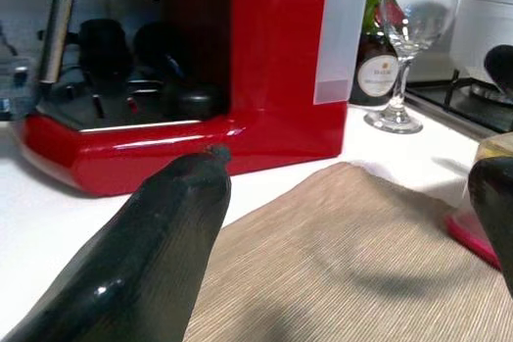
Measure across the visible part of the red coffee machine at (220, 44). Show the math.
Physical span ~ 22.5 cm
Edges: (44, 44), (355, 44)
Span in the image = 355 - 44 = 311 px
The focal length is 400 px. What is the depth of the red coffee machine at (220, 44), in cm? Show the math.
Distance = focal length * physical span / span in the image = 400 * 22.5 / 311 = 28.9 cm
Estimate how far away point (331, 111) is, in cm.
35.5
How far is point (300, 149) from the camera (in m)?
0.353
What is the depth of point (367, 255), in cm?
23.6
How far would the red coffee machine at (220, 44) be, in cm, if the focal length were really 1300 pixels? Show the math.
Distance = focal length * physical span / span in the image = 1300 * 22.5 / 311 = 94.1 cm
